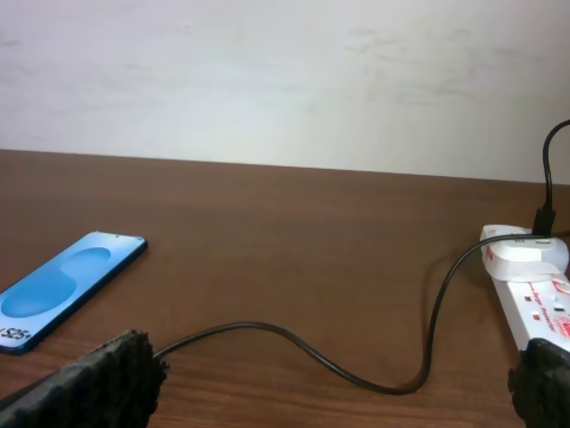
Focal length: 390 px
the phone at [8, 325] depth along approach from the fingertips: 6.6 inches
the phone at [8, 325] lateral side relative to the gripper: left
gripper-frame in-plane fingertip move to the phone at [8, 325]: 10.5 inches left, then 5.5 inches down
